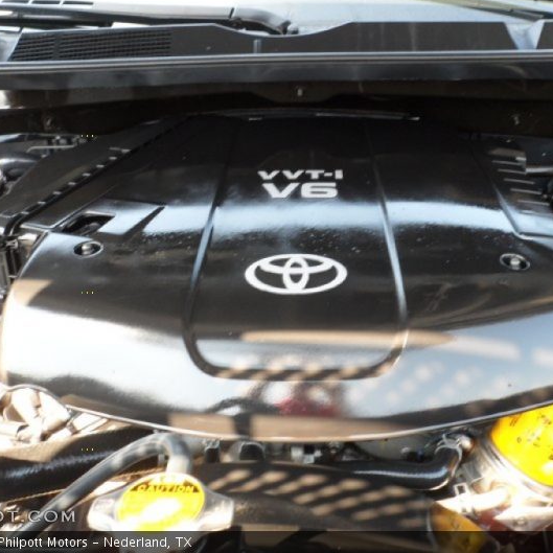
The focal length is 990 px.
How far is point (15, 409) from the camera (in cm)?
109.7
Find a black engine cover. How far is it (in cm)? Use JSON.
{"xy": [301, 284], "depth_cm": 90.4}
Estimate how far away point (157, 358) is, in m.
0.867
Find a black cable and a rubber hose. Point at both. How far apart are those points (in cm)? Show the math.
Black cable: at (113, 470), depth ≈ 89.2 cm
Rubber hose: at (413, 469), depth ≈ 92.1 cm
Gap across the image ≈ 27.3 cm
Depth gap = 92.1 − 89.2 = 2.9 cm
Straight-line distance = √(gap across the image² + depth gap²) = √(27.3² + 2.9²) = 27.5 cm
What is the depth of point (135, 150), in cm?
117.1
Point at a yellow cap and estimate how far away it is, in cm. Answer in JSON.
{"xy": [551, 437], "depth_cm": 91.2}
